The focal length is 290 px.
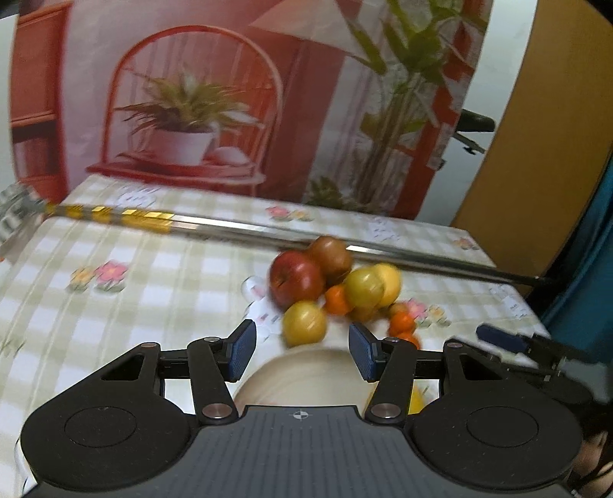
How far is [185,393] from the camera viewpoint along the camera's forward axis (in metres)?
0.220

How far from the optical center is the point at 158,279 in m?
0.314

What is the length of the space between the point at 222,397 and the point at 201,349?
0.030 metres

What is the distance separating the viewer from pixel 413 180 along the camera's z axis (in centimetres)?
78.0

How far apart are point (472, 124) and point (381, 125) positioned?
453mm

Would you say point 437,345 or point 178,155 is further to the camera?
point 178,155

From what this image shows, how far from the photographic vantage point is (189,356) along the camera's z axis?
3.45 inches

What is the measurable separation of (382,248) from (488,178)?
439 mm

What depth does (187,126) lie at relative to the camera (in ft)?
1.858

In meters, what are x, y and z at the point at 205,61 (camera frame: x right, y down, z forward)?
(-0.204, -0.416, 0.478)

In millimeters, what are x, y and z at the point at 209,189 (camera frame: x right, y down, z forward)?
(-231, -173, 679)

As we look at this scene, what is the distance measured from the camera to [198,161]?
627 millimetres

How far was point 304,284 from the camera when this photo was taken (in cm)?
30.6

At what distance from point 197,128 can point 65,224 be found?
0.368 metres

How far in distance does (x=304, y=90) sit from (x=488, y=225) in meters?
0.574

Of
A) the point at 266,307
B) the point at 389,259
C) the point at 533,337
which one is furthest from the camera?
the point at 389,259

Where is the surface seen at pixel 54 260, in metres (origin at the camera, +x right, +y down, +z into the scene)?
(-0.326, 0.003, 0.275)

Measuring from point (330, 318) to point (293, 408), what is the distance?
0.281m

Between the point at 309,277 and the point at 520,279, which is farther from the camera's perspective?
the point at 520,279

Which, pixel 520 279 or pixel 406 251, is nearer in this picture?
pixel 406 251

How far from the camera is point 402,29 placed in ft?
1.621

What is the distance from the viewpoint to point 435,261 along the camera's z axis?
466mm

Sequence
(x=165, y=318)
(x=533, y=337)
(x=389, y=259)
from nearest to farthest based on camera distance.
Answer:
(x=533, y=337)
(x=165, y=318)
(x=389, y=259)
